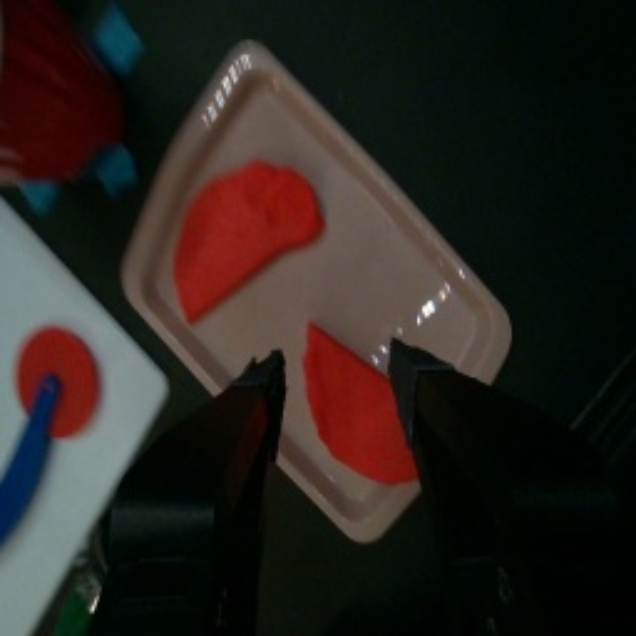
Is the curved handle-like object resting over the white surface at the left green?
No, the curved object over the white surface is blue.
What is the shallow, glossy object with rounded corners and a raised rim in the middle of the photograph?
It is a tray.
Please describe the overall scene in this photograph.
A shallow, pale pinkish tray holding two flat red pieces lies on a dark surface, with the black fingers of a gripper reaching in from the bottom. To the left is a white board-like object with a red disc and a blue curved piece on it. A blurry red object with blue parts is partly visible in the upper left corner.
Using depth, how far is the spot at pixel x=376, y=286 from the pale pink tray at x=436, y=301, in m? Roughly is fine. Tell me briefly.
Estimated: 0.04 m.
